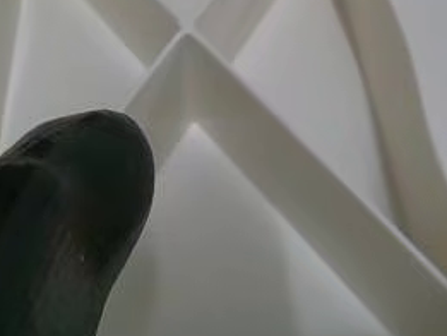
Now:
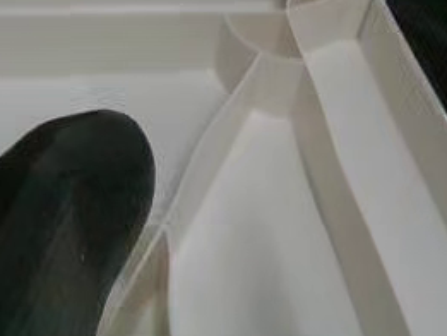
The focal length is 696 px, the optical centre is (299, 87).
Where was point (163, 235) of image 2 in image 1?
out of view
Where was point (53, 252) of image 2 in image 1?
on the gripper
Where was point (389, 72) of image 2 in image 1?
out of view
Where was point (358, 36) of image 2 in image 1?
out of view
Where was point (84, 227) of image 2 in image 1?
on the gripper
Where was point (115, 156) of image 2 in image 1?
on the gripper
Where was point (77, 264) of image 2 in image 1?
on the gripper
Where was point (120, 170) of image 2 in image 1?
on the gripper
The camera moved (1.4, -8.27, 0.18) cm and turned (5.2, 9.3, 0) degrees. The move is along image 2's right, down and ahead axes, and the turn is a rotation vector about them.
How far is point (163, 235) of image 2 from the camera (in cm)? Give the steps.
In image 1: out of view, so can't triangulate
Depth ≈ 20.1 cm
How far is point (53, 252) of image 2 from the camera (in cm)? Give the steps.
In image 1: it moves with the camera, so can't triangulate
Depth ≈ 6.9 cm
